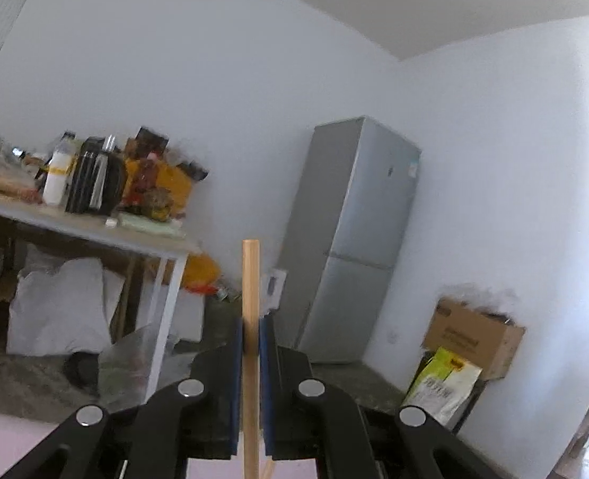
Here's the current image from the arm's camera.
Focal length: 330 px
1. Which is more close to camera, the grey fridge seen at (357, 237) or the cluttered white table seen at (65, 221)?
The cluttered white table
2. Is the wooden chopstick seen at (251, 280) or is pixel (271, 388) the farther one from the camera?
The wooden chopstick seen at (251, 280)
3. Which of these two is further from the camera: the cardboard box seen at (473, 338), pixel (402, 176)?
Pixel (402, 176)
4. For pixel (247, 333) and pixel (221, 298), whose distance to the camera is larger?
Pixel (221, 298)
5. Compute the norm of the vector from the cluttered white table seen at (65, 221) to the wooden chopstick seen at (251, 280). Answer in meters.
0.89 metres
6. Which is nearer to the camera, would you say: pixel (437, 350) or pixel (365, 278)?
Pixel (437, 350)
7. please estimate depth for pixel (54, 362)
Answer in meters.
1.07 metres
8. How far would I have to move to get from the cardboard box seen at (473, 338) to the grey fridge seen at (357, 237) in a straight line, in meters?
0.98 metres
